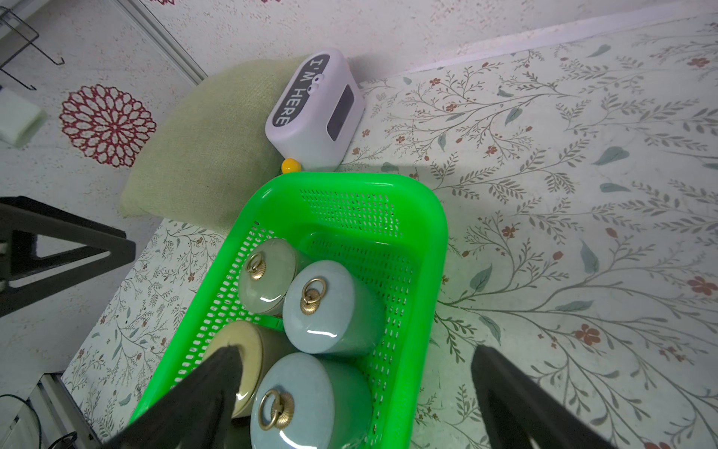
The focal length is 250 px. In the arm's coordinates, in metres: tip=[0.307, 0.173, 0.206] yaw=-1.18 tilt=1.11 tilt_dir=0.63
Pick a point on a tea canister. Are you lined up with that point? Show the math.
Tea canister: at (333, 315)
Spot straight below the gripper: (421, 381)
Offset right in the image ≈ -0.069 m
Offset up in the image ≈ 0.047 m
Image right, in the arm's axes = (cos(yaw), sin(yaw)) = (cos(-1.18), sin(-1.18)) = (0.381, -0.925)
Image up, in the arm's axes = (-sin(yaw), cos(yaw)) = (0.925, 0.381)
Move = offset right × image right + offset up × image up = -0.069 × (0.381, -0.925) + 0.047 × (0.925, 0.381) = (0.017, 0.082) m
Goal = tip + move = (0.307, 0.173) + (0.017, 0.082) = (0.324, 0.255) m
Length of the move = √(0.017² + 0.082²) = 0.084 m
Lined up (within 0.02 m)? 0.084 ≥ 0.02, so no
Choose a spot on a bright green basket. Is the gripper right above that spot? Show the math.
Bright green basket: at (370, 222)
Spot straight below the gripper: (421, 381)
Offset right in the image ≈ -0.053 m
Offset up in the image ≈ 0.167 m
Image right, in the arm's axes = (cos(yaw), sin(yaw)) = (cos(-1.18), sin(-1.18)) = (0.381, -0.925)
Image up, in the arm's axes = (-sin(yaw), cos(yaw)) = (0.925, 0.381)
Move = offset right × image right + offset up × image up = -0.053 × (0.381, -0.925) + 0.167 × (0.925, 0.381) = (0.134, 0.113) m
Goal = tip + move = (0.307, 0.173) + (0.134, 0.113) = (0.441, 0.286) m
Length of the move = √(0.134² + 0.113²) = 0.175 m
Lined up (within 0.02 m)? 0.175 ≥ 0.02, so no
